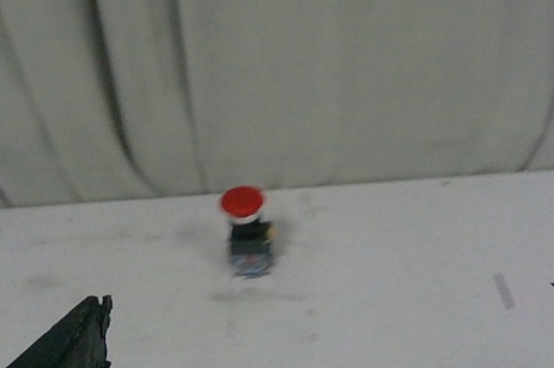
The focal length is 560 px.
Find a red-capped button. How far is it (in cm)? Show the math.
Location: (242, 201)
Opposite edges: (220, 202), (263, 202)
Apparent span = 263 - 220 = 43 px
Physical span ≈ 3.7 cm
Depth = focal length · physical span / apparent span = 560 · 3.7 / 43 = 48.2 cm
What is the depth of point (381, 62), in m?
0.487
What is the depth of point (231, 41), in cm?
47.2
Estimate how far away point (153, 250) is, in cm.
53.9
